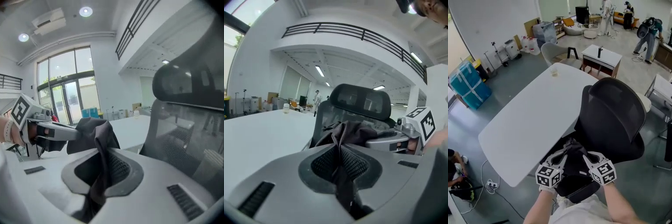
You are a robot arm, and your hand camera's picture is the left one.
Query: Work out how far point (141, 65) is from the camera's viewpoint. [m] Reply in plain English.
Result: Depth: 2.77 m.
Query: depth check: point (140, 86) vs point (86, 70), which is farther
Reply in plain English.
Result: That's point (140, 86).
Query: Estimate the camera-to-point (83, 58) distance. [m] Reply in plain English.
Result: About 2.73 m.
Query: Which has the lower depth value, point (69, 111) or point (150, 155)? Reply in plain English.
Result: That would be point (150, 155).
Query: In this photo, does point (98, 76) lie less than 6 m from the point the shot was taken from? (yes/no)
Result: Yes.
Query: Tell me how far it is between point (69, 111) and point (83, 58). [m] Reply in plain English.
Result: Looks like 2.85 m.
